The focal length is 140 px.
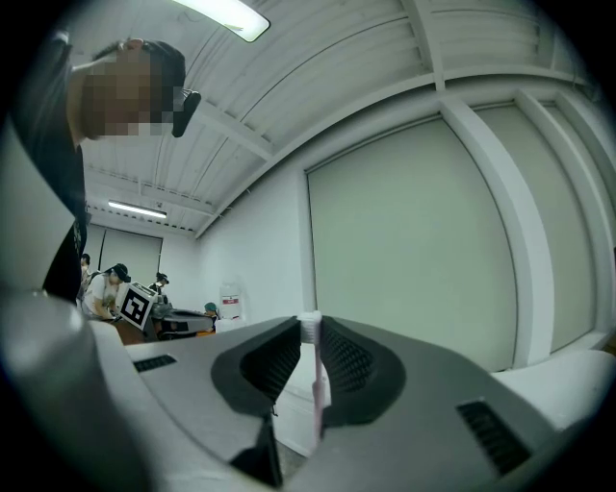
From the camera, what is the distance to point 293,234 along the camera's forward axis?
1.369 m

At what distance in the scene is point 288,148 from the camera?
1444 millimetres

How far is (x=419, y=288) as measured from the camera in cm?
82.6

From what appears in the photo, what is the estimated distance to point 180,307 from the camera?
3.006 metres

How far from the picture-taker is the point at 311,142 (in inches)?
57.75

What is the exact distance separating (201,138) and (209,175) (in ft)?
2.251

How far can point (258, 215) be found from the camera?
6.009 ft

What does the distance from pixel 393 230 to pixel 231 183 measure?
2411 millimetres

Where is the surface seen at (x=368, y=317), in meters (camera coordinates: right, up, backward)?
(0.442, -0.552, -0.989)

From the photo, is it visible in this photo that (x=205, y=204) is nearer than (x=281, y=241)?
No

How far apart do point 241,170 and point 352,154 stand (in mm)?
1581

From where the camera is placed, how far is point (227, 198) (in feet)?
7.366

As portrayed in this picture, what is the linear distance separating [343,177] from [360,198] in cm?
32.6

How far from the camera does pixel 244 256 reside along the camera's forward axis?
187.8 cm

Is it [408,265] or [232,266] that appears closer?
[408,265]

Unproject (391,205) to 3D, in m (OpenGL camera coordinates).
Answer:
(0.646, 0.314, -1.044)

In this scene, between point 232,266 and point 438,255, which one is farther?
point 232,266
